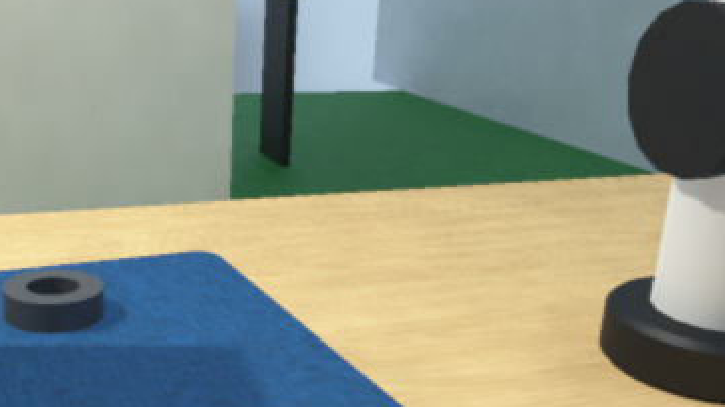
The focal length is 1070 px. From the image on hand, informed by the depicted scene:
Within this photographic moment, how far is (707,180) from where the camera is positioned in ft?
1.98

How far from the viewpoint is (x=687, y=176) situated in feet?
1.94

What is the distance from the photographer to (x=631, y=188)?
3.497 feet

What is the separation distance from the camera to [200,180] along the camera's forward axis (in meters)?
2.00

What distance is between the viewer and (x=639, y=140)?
627 millimetres

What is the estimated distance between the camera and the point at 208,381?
22.84 inches
